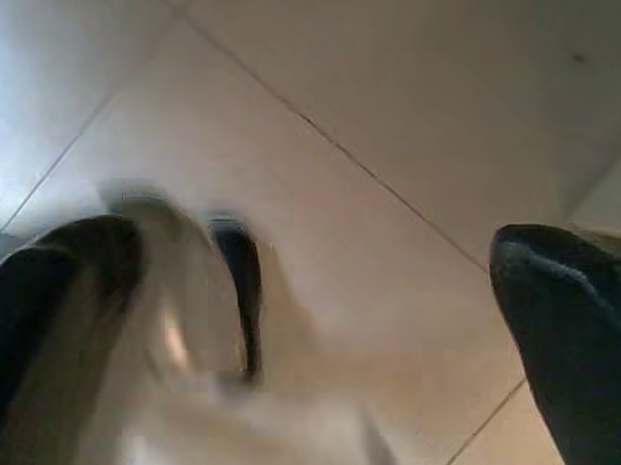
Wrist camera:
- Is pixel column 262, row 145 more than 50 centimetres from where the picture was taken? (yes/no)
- yes
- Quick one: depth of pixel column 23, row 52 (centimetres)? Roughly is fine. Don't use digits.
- sixty-one centimetres
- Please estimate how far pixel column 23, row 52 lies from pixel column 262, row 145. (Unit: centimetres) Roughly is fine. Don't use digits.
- thirty centimetres
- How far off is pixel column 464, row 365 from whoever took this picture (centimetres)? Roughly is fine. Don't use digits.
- sixty-five centimetres
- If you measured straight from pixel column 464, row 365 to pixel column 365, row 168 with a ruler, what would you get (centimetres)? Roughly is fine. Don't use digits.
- twenty-six centimetres
